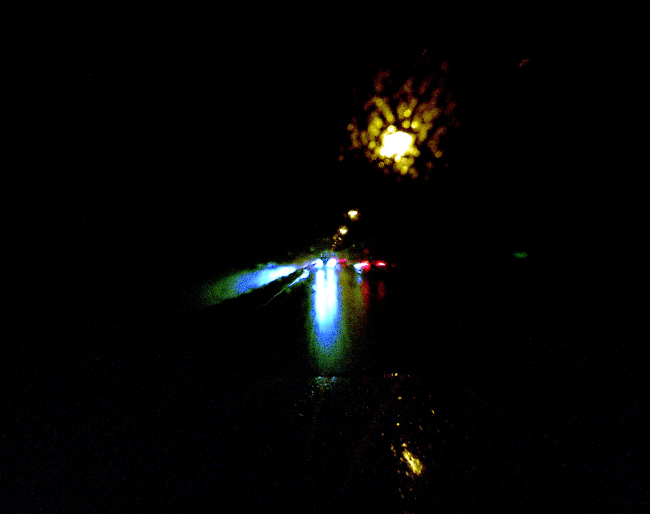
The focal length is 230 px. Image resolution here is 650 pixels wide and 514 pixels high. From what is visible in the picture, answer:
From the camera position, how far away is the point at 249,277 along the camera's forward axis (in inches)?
397

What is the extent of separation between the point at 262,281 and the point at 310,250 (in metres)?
35.7

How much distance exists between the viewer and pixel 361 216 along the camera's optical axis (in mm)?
19739

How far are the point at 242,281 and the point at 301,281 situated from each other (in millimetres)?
6963

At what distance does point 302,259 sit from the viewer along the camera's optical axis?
31871 mm

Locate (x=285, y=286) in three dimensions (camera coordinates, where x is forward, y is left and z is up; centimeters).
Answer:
(1230, 221, -147)

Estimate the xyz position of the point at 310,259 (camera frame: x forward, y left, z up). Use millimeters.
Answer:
(46343, 3156, 49)

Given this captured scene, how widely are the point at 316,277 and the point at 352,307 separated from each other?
1114 cm

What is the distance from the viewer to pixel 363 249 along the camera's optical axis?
4340 centimetres

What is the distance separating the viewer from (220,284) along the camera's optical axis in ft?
24.2

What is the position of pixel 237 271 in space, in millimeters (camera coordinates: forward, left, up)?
(8802, 3436, -454)

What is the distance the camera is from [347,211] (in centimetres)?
1741

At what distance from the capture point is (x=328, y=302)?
851 cm

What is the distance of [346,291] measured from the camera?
433 inches

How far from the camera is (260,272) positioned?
1148 cm

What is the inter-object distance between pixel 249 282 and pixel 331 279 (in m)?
7.69

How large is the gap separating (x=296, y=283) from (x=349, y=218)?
9.05 meters
